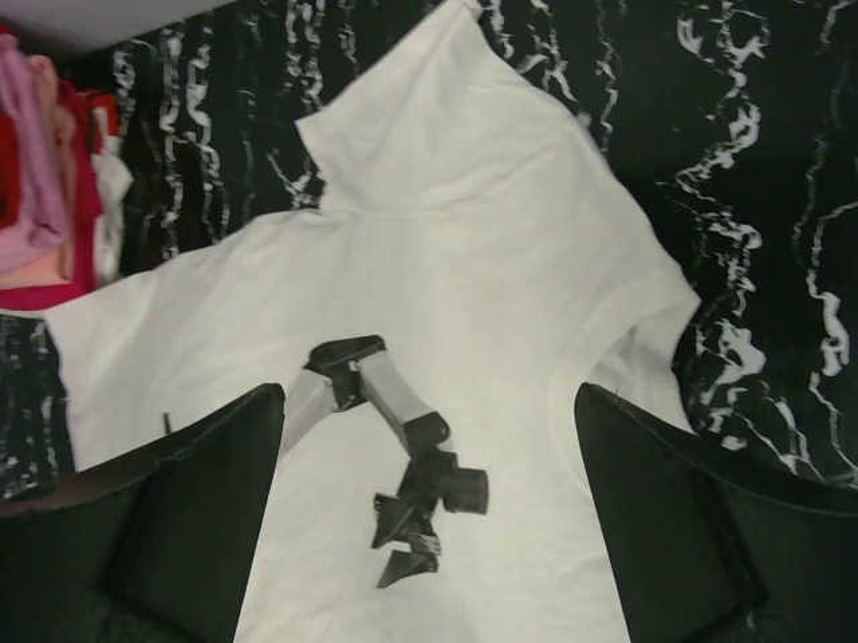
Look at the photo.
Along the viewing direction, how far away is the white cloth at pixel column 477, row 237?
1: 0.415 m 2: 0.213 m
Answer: 1: 0.415 m
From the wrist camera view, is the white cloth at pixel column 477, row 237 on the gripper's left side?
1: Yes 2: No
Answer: 2: No
